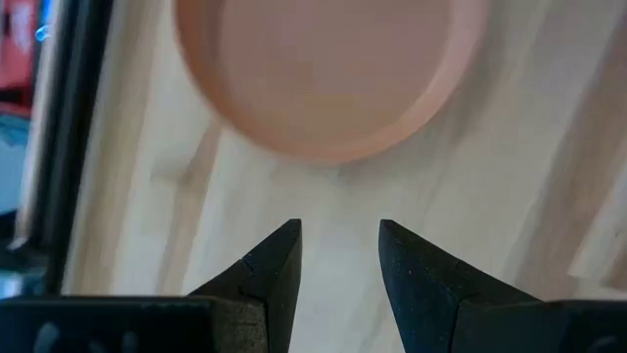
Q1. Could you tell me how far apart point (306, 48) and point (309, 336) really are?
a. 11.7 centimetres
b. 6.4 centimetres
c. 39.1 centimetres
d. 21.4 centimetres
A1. d

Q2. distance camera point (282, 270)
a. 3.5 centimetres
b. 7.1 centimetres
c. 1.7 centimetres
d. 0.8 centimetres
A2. b

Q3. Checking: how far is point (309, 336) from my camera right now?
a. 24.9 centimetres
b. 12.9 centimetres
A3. a

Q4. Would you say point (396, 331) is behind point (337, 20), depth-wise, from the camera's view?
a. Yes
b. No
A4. a

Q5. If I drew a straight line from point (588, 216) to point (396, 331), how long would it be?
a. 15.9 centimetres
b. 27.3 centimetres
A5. a

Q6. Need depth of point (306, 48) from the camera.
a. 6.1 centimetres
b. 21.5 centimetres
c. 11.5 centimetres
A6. b

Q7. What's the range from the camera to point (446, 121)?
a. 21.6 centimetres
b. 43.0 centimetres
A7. a

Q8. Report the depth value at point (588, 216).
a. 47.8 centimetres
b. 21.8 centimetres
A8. b

